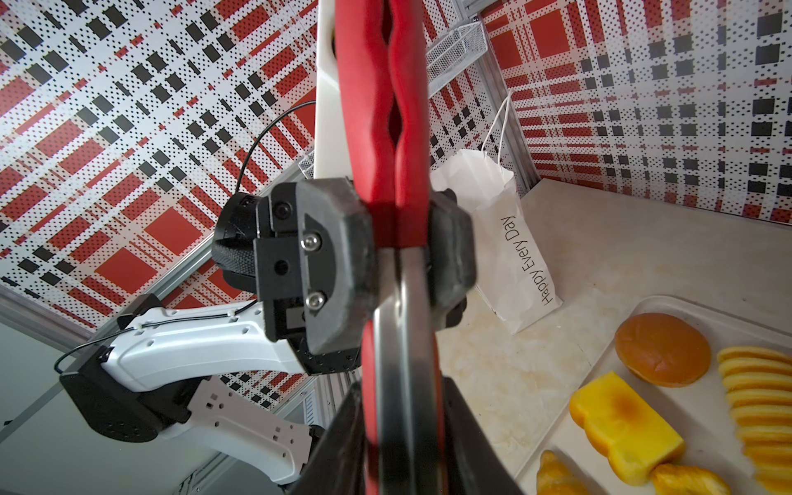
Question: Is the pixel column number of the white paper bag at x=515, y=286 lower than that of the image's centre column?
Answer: no

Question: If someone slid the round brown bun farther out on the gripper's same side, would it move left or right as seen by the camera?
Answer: right

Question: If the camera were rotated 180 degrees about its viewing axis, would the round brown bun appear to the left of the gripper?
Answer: yes

